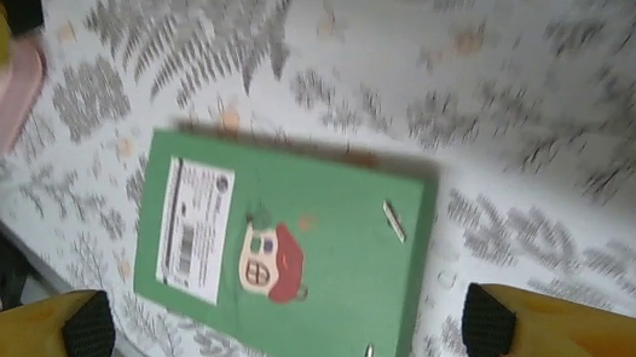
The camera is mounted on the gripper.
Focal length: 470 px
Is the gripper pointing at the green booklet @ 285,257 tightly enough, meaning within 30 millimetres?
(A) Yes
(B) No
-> B
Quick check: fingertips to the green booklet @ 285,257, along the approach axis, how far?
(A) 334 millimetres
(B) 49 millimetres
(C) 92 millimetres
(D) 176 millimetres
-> C
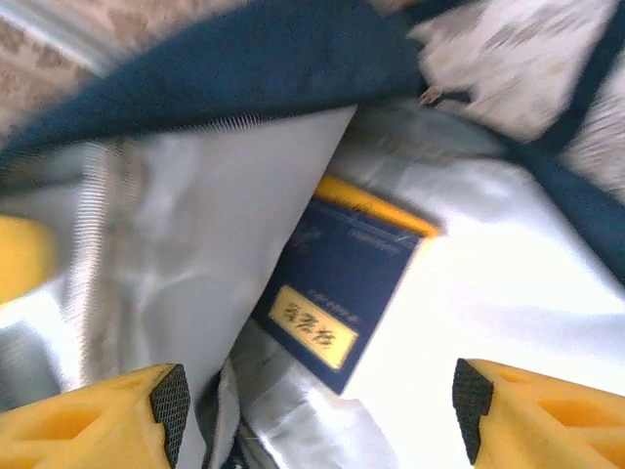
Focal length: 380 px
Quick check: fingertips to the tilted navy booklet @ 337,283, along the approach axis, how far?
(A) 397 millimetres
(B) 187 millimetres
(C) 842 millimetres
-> B
